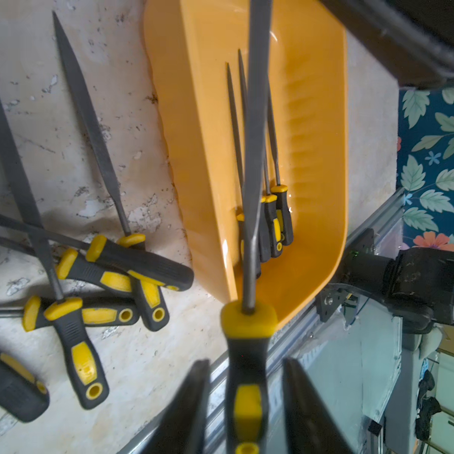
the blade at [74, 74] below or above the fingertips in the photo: above
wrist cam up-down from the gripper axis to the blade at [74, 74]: up by 96mm
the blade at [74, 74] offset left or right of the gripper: left by 97mm
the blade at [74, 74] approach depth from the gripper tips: 99mm
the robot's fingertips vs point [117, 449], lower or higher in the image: higher
